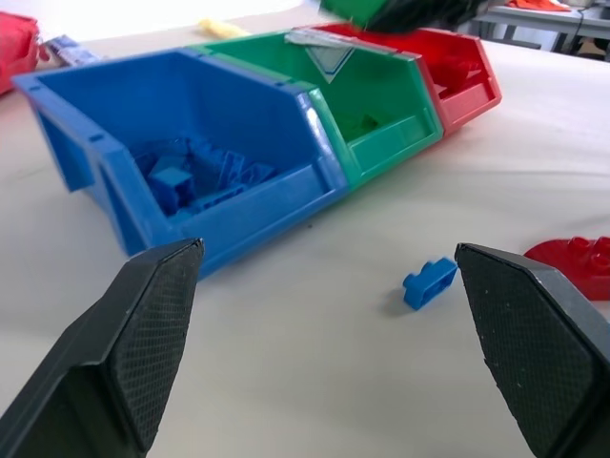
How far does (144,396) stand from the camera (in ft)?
0.214

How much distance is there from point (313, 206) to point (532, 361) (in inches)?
5.99

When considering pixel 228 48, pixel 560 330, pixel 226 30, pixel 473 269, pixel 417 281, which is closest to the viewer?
pixel 560 330

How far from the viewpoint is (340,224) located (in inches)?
9.96

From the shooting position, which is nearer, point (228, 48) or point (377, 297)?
point (377, 297)

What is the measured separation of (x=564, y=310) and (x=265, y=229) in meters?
0.144

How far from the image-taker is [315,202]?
0.213 m

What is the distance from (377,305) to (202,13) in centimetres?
72.6

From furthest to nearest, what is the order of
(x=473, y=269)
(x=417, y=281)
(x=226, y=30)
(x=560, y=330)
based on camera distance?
1. (x=226, y=30)
2. (x=417, y=281)
3. (x=473, y=269)
4. (x=560, y=330)

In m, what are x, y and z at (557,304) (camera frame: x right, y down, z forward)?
(0.045, 0.013, 0.066)

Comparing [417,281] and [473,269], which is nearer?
[473,269]

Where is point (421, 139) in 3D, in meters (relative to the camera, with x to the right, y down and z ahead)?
(0.090, -0.070, 0.286)

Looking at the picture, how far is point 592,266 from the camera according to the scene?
201 mm

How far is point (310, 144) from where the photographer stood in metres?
0.220

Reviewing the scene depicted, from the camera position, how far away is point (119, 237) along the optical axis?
0.654 ft

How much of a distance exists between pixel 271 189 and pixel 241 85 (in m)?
0.091

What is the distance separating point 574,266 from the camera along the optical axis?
0.205m

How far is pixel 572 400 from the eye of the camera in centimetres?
6.1

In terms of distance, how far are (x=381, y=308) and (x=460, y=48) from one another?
316mm

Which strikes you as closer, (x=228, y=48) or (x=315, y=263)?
(x=315, y=263)

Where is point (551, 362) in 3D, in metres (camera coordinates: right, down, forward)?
(0.044, 0.023, 0.065)

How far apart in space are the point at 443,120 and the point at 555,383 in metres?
0.274

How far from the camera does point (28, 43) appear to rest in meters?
0.429
